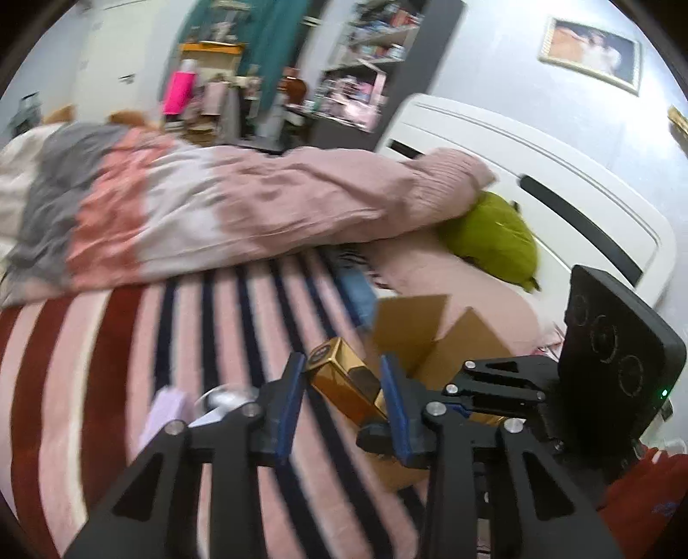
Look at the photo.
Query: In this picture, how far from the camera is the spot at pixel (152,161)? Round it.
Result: 0.40 meters.
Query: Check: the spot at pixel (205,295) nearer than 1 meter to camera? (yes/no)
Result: Yes.
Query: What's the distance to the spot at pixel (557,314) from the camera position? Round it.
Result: 0.59 meters.
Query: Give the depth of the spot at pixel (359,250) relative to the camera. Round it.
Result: 0.70 meters.
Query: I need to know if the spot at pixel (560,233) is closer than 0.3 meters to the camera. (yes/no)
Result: No.
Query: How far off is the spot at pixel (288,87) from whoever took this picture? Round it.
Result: 1.70 meters.
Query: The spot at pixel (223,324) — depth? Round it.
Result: 0.38 meters.
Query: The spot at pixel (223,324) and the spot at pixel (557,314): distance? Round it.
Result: 0.85 meters.
